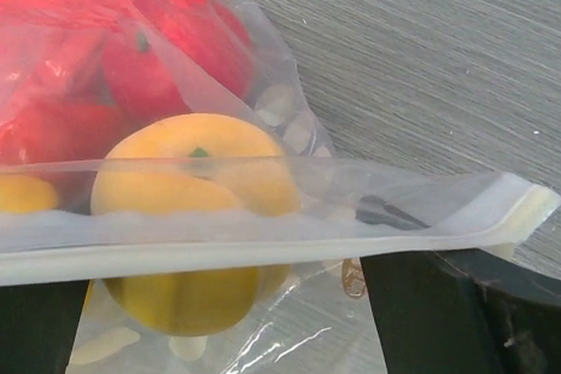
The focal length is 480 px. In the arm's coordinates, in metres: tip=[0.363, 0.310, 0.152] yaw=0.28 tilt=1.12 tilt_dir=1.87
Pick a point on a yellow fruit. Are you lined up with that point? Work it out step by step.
Yellow fruit: at (179, 303)
Spot straight below the gripper: (240, 235)
Error right in the picture ≈ -0.013 m
Error up in the picture ≈ -0.030 m
Picture right, in the arm's axes = (cos(yaw), sin(yaw)) = (cos(0.28), sin(0.28)) = (0.961, 0.276)
Picture up, in the arm's axes = (-sin(yaw), cos(yaw)) = (-0.276, 0.961)
Move = error right × picture right + error up × picture up = -0.013 × (0.961, 0.276) + (-0.030) × (-0.276, 0.961) = (-0.004, -0.032) m
Target = tip + move = (0.363, 0.310) + (-0.004, -0.032) = (0.359, 0.278) m
Distance to move = √((-0.004)² + (-0.032)²) = 0.032 m
Lined up (within 0.02 m)? 0.032 ≥ 0.02, so no
